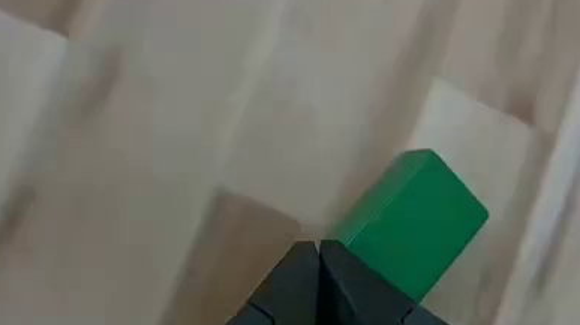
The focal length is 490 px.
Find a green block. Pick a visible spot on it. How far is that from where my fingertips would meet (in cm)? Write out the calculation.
Where the fingertips would meet: at (321, 267), depth ≈ 11.0 cm
Green block: at (415, 214), depth ≈ 11.2 cm
Forward = object depth - fingertip depth = 11.2 - 11.0 = 0.2 cm
Right of the fingertips ≈ 2.2 cm
Down from the fingertips ≈ -1.1 cm
Distance = sqrt(forward^2 + right^2 + down^2) = sqrt(0.2^2 + 2.2^2 + (-1.1)^2) = 2.5 cm
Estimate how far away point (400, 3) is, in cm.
12.5
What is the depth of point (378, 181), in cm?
12.4
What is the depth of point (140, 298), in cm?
11.2
